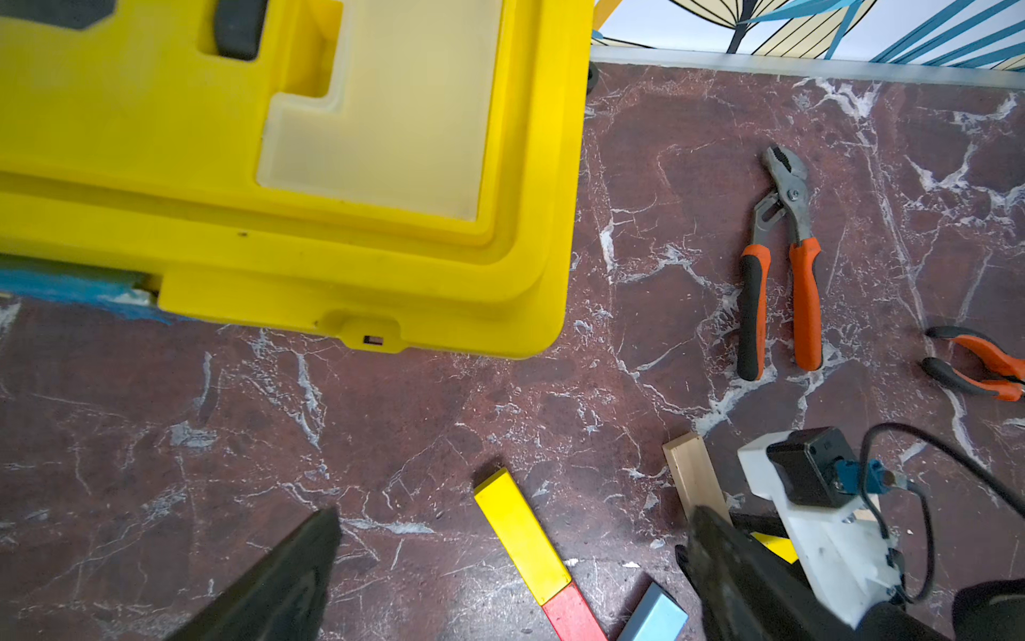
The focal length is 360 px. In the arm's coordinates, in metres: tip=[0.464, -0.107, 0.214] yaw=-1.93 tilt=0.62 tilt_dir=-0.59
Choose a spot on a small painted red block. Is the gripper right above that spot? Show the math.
Small painted red block: pixel (567, 610)
Going straight down, the gripper lands at: (473, 421)
Offset right in the image ≈ 0.069 m
Offset up in the image ≈ -0.128 m
Image right, in the arm's axes = (cos(yaw), sin(yaw)) = (cos(-1.93), sin(-1.93)) = (-0.352, -0.936)
Image up, in the arm's axes = (-sin(yaw), cos(yaw)) = (0.936, -0.352)
Move = offset right × image right + offset up × image up = 0.069 × (-0.352, -0.936) + (-0.128) × (0.936, -0.352) = (-0.144, -0.020) m
Target = tip + move = (0.464, -0.107) + (-0.144, -0.020) = (0.320, -0.127) m
Distance to move = √((-0.144)² + (-0.020)²) = 0.145 m
Lined up (within 0.02 m)? 0.145 ≥ 0.02, so no
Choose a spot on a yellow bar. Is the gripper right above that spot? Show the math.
Yellow bar: pixel (499, 499)
Going straight down, the gripper lands at: (473, 421)
Offset right in the image ≈ 0.019 m
Offset up in the image ≈ -0.051 m
Image right, in the arm's axes = (cos(yaw), sin(yaw)) = (cos(-1.93), sin(-1.93)) = (-0.352, -0.936)
Image up, in the arm's axes = (-sin(yaw), cos(yaw)) = (0.936, -0.352)
Move = offset right × image right + offset up × image up = 0.019 × (-0.352, -0.936) + (-0.051) × (0.936, -0.352) = (-0.054, 0.000) m
Target = tip + move = (0.464, -0.107) + (-0.054, 0.000) = (0.410, -0.107) m
Distance to move = √((-0.054)² + 0.000²) = 0.054 m
Lined up (within 0.02 m)? 0.054 ≥ 0.02, so no
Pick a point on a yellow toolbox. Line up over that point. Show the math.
Yellow toolbox: pixel (336, 185)
Going straight down, the gripper lands at: (473, 421)
Offset right in the image ≈ -0.053 m
Offset up in the image ≈ 0.092 m
Image right, in the arm's axes = (cos(yaw), sin(yaw)) = (cos(-1.93), sin(-1.93)) = (-0.352, -0.936)
Image up, in the arm's axes = (-sin(yaw), cos(yaw)) = (0.936, -0.352)
Move = offset right × image right + offset up × image up = -0.053 × (-0.352, -0.936) + 0.092 × (0.936, -0.352) = (0.105, 0.017) m
Target = tip + move = (0.464, -0.107) + (0.105, 0.017) = (0.569, -0.090) m
Distance to move = √(0.105² + 0.017²) = 0.106 m
Lined up already (within 0.02 m)? 0.106 ≥ 0.02, so no
